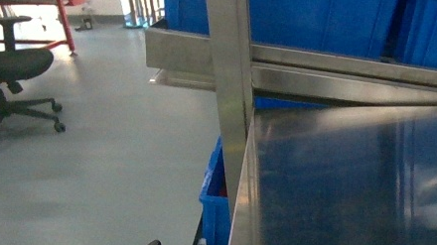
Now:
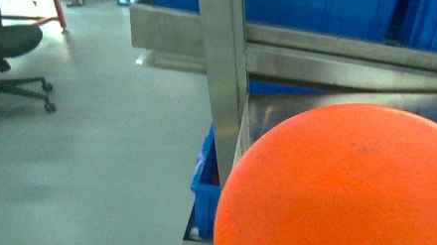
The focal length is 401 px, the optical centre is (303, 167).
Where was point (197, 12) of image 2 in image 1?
[206, 34]
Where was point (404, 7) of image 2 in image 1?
[398, 27]
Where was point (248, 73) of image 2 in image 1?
[254, 90]
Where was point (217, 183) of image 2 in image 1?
[224, 194]
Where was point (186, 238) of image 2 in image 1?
out of view
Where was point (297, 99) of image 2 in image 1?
[299, 113]
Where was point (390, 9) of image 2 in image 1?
[385, 29]
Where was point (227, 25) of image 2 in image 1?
[235, 45]
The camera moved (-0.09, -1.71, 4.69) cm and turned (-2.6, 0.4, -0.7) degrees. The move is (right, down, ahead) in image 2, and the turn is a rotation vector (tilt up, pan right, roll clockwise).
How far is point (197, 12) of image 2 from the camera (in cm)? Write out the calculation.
In image 1: (206, 34)
Lens distortion: small
With the camera's turn undone = (206, 34) rotated by (2.6, -0.4, 0.7) degrees = (203, 12)
Shift in x = 203 − 197 = 6 px, too small to triangulate
Depth by eye ≈ 67.5 cm
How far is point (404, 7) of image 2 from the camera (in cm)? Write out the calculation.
In image 1: (398, 27)
Lens distortion: small
With the camera's turn undone = (398, 27) rotated by (2.6, -0.4, 0.7) degrees = (398, 8)
Shift in x = 398 − 404 = -6 px, too small to triangulate
Depth by eye ≈ 80.1 cm
